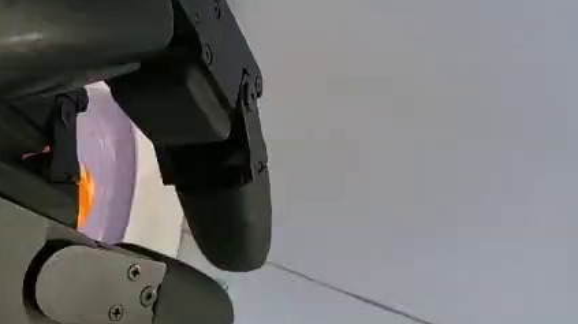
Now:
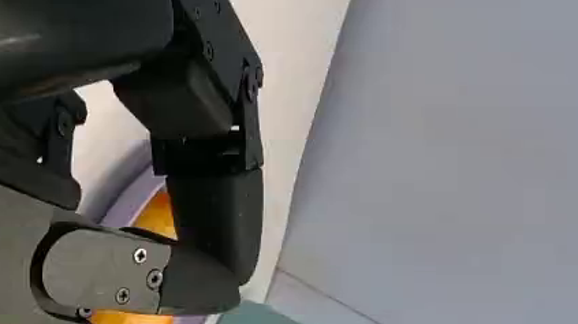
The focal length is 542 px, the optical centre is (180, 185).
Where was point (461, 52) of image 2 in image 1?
[323, 0]
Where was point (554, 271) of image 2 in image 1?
[425, 194]
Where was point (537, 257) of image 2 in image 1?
[410, 184]
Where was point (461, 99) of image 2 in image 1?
[328, 44]
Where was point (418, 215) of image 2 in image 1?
[305, 159]
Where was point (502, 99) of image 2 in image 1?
[363, 40]
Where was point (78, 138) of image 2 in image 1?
out of view
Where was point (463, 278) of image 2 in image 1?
[351, 212]
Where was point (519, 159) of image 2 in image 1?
[385, 95]
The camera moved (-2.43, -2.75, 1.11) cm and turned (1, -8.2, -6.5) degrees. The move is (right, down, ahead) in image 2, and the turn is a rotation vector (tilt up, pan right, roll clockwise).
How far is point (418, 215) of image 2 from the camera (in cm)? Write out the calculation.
Same point in image 1: (305, 159)
Lens distortion: small
Without the rotation = (305, 159) rotated by (-1, 8.2, 6.5) degrees = (392, 187)
Shift in y = 187 − 215 = -28 px
Pixels from centre = 187 − 185 = 2 px
Depth = (focal length × move down − pixels from centre × move ahead) / shift = (542 × (-2.75) − 2 × 1.11) / (-28) = (-1490.5 − 2.22) / (-28) = -1492.72 / (-28) = 53.3 cm
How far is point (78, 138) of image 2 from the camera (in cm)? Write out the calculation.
Same point in image 1: out of view, so can't triangulate
Depth ≈ 24.7 cm
